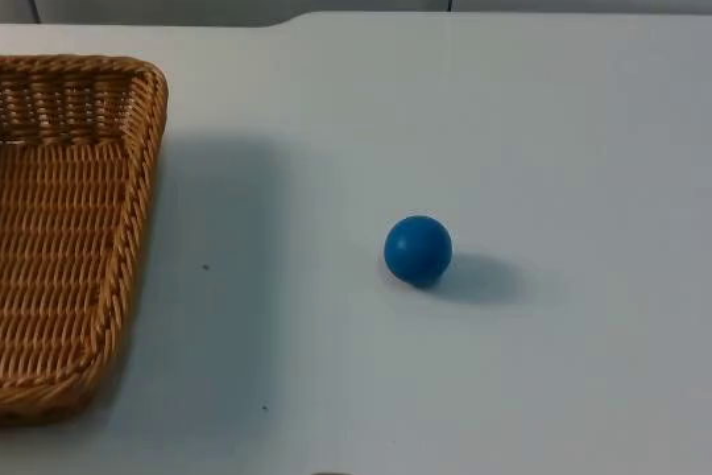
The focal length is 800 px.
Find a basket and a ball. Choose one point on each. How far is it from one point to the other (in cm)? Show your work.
Basket: at (1, 242), depth ≈ 54.4 cm
Ball: at (418, 250), depth ≈ 49.6 cm
Gap in the image plane ≈ 27.3 cm
Depth gap = 54.4 - 49.6 = 4.8 cm
Straight-line distance = √(gap in the image plane² + depth gap²) = √(27.3² + 4.8²) = 27.7 cm
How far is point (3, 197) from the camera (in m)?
0.57
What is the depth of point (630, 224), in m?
0.56
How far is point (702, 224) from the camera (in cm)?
55.5
